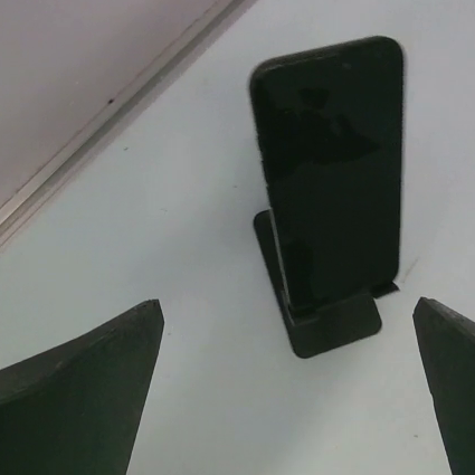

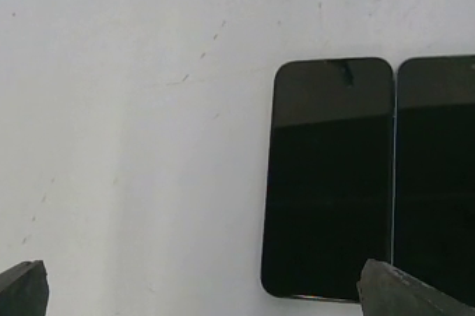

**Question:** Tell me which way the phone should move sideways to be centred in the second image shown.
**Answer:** Left

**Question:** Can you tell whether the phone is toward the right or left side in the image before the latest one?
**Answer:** Right

